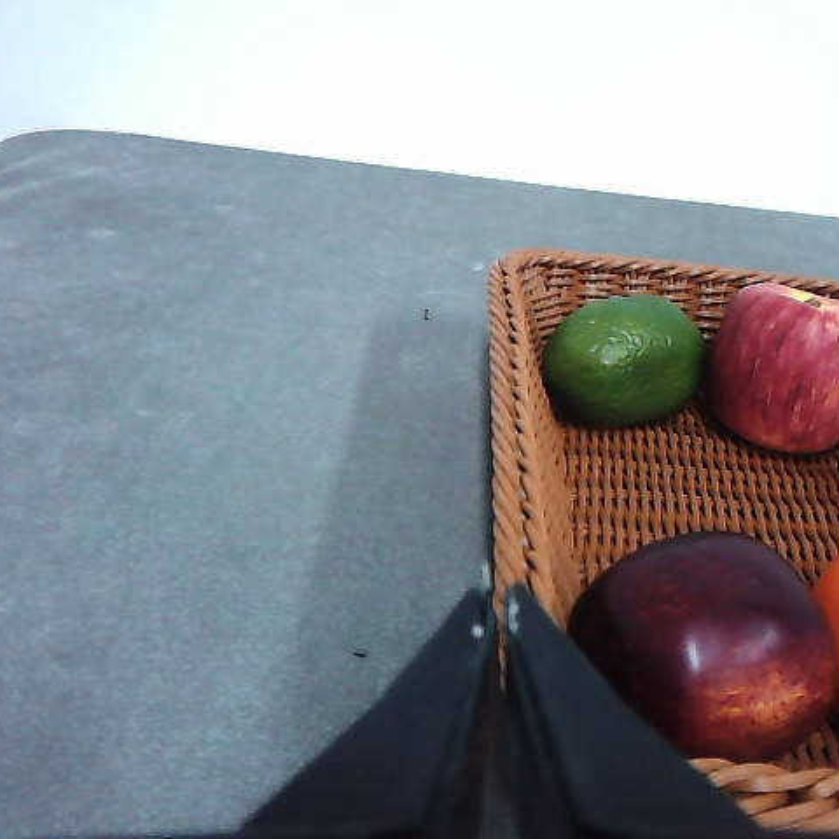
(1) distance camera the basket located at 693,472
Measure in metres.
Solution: About 0.344 m.
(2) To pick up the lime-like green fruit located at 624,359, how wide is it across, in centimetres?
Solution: About 7.1 cm.
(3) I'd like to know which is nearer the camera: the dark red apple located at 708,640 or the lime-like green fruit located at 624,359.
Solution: The dark red apple.
